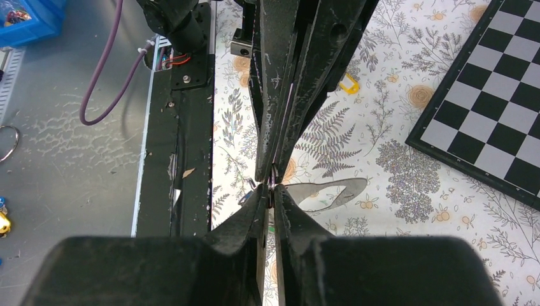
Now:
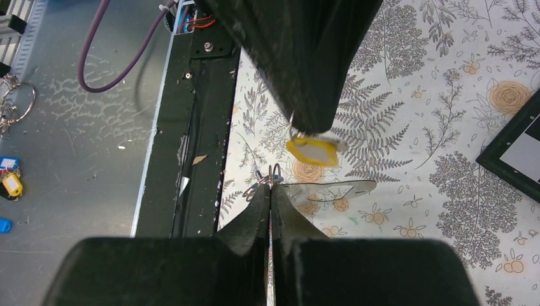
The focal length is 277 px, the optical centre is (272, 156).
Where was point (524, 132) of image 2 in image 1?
[433, 119]
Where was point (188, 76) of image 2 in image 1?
[171, 104]
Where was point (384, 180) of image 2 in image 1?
[343, 167]
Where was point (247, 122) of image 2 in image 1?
[227, 137]
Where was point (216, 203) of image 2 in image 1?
[207, 207]
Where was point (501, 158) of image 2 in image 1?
[421, 138]
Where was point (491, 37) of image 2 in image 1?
[402, 56]
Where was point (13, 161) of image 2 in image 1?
[0, 200]
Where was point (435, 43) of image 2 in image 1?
[365, 63]
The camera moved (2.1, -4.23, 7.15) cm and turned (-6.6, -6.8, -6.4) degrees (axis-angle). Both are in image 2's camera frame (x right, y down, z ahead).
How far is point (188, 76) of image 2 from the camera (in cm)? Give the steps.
Same point in image 1: (171, 104)
Lens distortion: small
Corrected for the turn = (171, 104) rotated by (6.6, 6.8, 6.4) degrees = (212, 63)
Disparity in x = 212 − 188 = 24 px
Pixels from centre = 212 − 272 = -60 px
Depth = (focal length × move right − pixels from centre × move ahead) / disparity = (277 × 2.1 − (-60) × 7.15) / 24 = (581.7 − (-429)) / 24 = 1010.7 / 24 = 42.1 cm
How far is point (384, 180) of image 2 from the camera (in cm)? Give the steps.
Same point in image 1: (343, 167)
Lens distortion: small
Corrected for the turn = (343, 167) rotated by (6.6, 6.8, 6.4) degrees = (379, 145)
Disparity in y = 145 − 180 = -35 px
Pixels from centre = 145 − 156 = -11 px
Depth = (focal length × move down − pixels from centre × move ahead) / disparity = (277 × (-4.23) − (-11) × 7.15) / (-35) = (-1171.71 − (-78.65)) / (-35) = -1093.06 / (-35) = 31.2 cm
